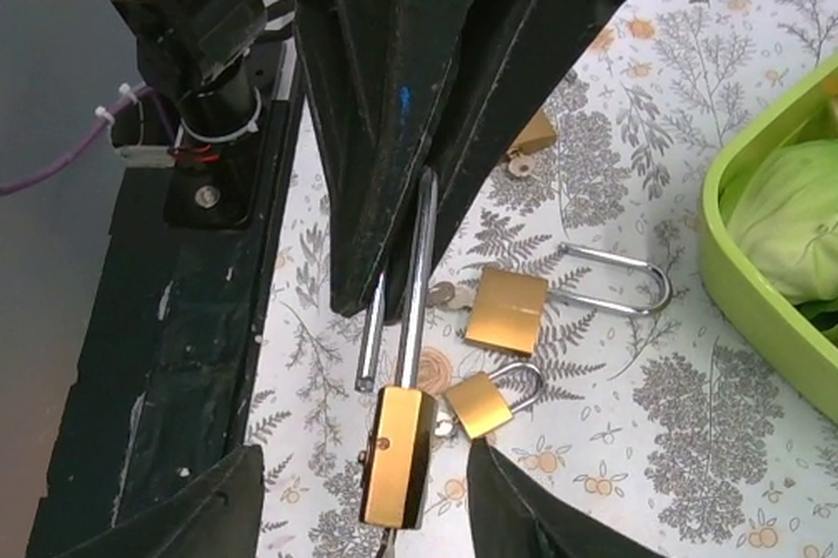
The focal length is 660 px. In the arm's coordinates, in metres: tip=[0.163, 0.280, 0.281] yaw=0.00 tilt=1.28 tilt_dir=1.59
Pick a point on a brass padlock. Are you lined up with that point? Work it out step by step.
Brass padlock: pixel (510, 300)
Where the gripper would land if it went straight down: (366, 459)
Offset right in the image: about 0.073 m
Offset up in the image: about 0.177 m
Image right, in the arm's axes = (cos(yaw), sin(yaw)) = (cos(0.00), sin(0.00)) = (1.000, 0.000)
Image up, in the arm's axes = (-sin(yaw), cos(yaw)) = (0.000, 1.000)
Move = offset right * image right + offset up * image up = 0.073 * (1.000, 0.000) + 0.177 * (0.000, 1.000) = (0.073, 0.177) m
New position = tip + move = (0.163, 0.280) + (0.073, 0.177) = (0.236, 0.457) m
Length of the move = sqrt(0.073^2 + 0.177^2) = 0.191 m
Lined up (within 0.02 m)? 0.191 >= 0.02, so no
